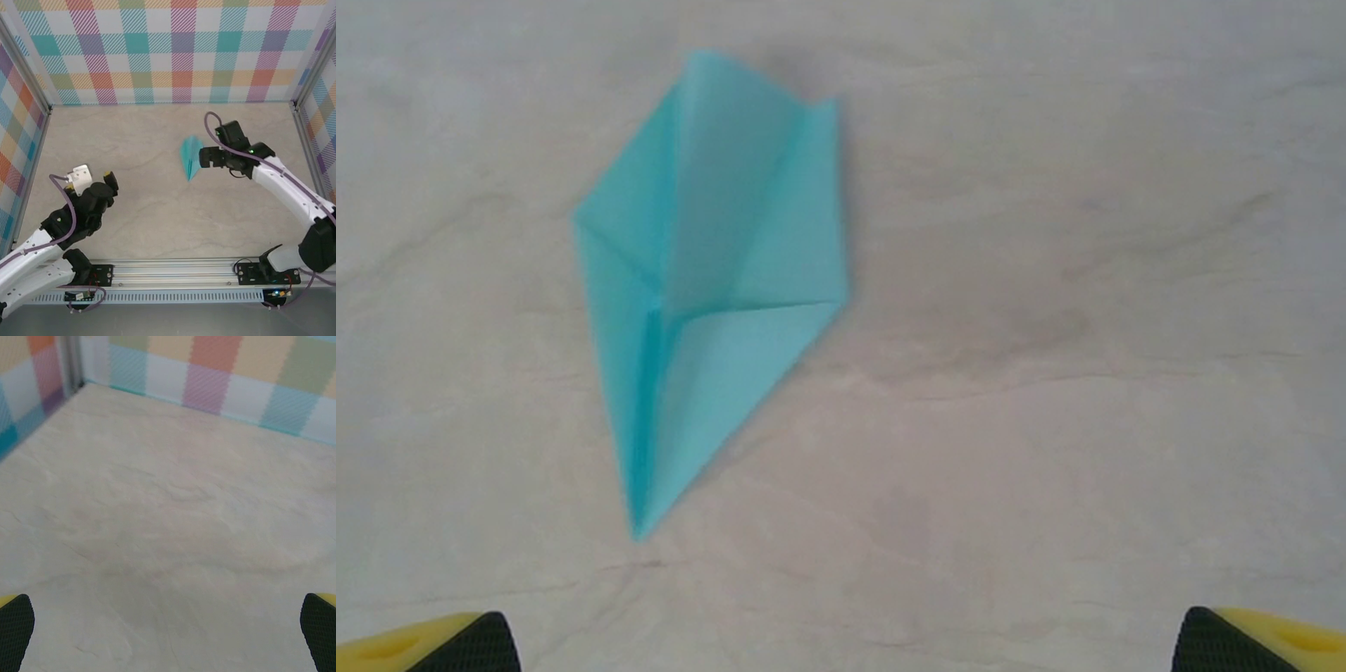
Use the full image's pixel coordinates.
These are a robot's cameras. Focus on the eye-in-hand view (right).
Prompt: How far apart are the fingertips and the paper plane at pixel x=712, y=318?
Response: approximately 20.4cm

